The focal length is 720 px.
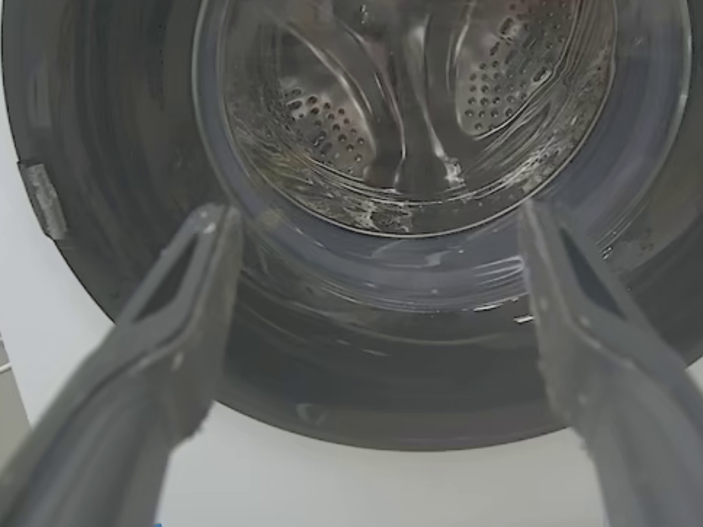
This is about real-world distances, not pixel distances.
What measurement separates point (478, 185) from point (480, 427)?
0.173 metres

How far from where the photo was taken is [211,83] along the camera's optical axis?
436 mm

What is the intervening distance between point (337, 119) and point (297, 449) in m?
0.257

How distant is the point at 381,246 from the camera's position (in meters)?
0.533

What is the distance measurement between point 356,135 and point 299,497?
0.977ft

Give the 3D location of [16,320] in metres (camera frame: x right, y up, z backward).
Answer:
(-0.225, -0.037, -0.501)

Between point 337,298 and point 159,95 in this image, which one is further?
point 337,298

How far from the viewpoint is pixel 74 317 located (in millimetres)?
500

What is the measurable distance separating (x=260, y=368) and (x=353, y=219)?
123 mm

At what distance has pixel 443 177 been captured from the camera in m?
0.522

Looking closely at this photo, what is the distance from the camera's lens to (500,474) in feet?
1.966

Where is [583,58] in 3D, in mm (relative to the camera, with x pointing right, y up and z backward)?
(160, 141, -474)

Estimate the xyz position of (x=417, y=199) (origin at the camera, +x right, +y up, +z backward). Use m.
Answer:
(0.049, 0.047, -0.527)

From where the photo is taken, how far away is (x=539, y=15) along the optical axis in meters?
0.458

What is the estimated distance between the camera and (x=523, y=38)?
0.469 metres

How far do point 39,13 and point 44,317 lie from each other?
21.4cm

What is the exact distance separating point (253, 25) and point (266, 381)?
0.233m

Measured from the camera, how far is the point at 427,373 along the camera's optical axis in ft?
1.648

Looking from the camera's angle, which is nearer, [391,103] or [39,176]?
[39,176]

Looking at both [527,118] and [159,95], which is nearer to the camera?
[159,95]

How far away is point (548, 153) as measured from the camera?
514 millimetres
